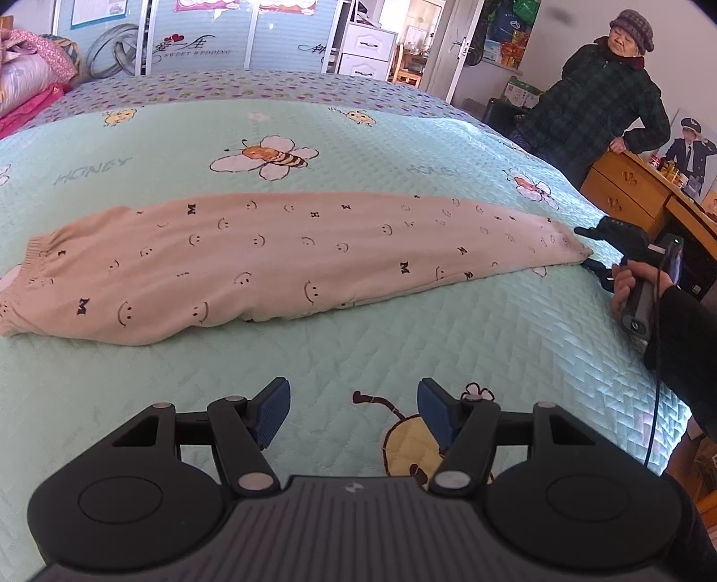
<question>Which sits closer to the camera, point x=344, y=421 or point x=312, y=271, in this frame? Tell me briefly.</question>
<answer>Between point x=344, y=421 and point x=312, y=271, the one that comes first in depth is point x=344, y=421.</answer>
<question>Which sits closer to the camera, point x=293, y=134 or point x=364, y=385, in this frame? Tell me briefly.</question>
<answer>Between point x=293, y=134 and point x=364, y=385, the one that comes first in depth is point x=364, y=385.</answer>
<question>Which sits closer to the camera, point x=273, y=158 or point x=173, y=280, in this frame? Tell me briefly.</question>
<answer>Between point x=273, y=158 and point x=173, y=280, the one that comes first in depth is point x=173, y=280.</answer>
